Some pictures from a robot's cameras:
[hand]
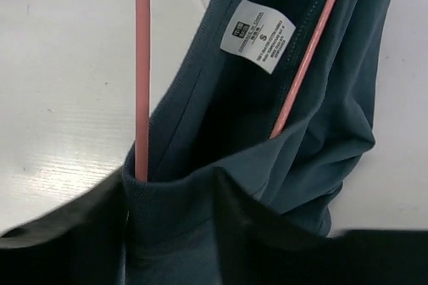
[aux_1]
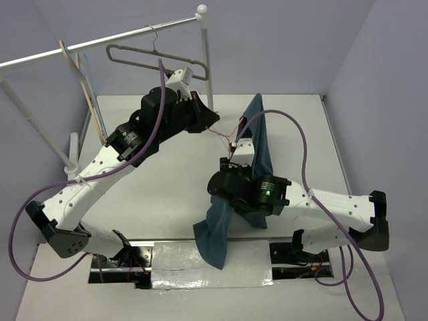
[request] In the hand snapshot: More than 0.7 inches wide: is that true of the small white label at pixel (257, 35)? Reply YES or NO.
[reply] YES
